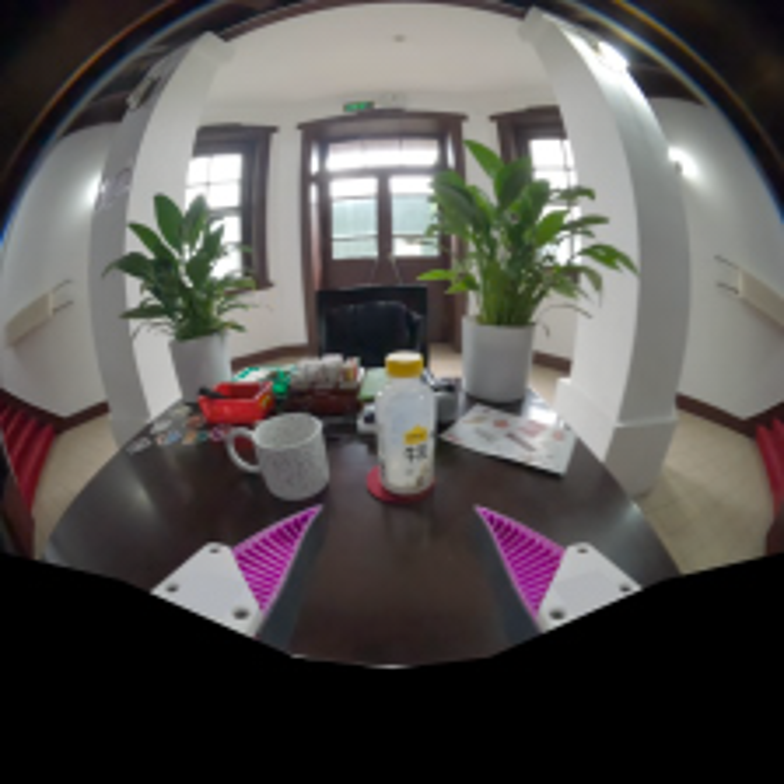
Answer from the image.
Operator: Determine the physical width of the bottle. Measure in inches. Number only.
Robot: 2.4
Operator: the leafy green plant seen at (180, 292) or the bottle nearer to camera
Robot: bottle
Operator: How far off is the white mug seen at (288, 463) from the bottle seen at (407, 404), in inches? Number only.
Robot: 6.1
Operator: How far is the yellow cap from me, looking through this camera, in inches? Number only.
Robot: 12.2
